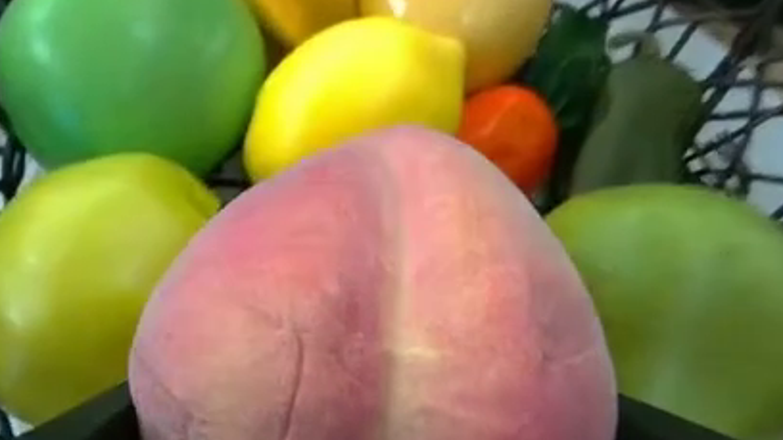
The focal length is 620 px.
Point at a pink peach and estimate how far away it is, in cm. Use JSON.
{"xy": [388, 362], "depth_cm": 8.0}
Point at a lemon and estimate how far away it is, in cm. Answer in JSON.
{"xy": [350, 87], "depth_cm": 16.1}
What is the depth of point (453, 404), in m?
0.08
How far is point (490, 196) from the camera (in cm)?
8.7
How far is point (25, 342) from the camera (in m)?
0.13
